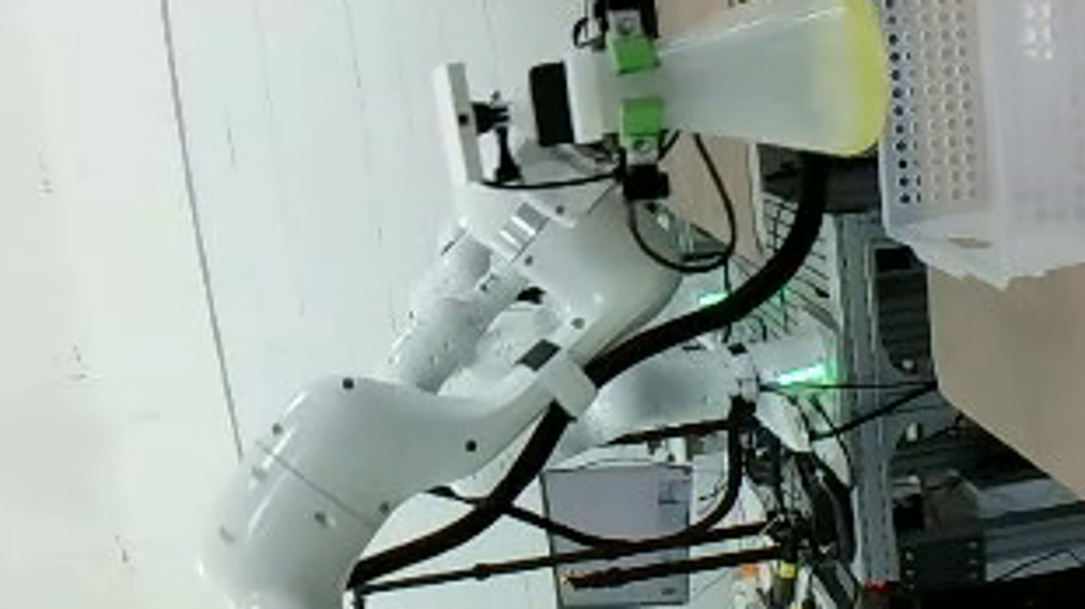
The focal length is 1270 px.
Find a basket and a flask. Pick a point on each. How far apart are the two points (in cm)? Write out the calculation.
Basket: at (992, 1), depth ≈ 59.7 cm
Flask: at (768, 68), depth ≈ 65.9 cm
Difference in the image plane ≈ 11.1 cm
Depth difference = 65.9 - 59.7 = 6.2 cm
Total distance = √(difference in the image plane² + depth difference²) = √(11.1² + 6.2²) = 12.7 cm
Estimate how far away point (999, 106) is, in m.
0.615
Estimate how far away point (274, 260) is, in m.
4.142
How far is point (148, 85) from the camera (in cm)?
386.9
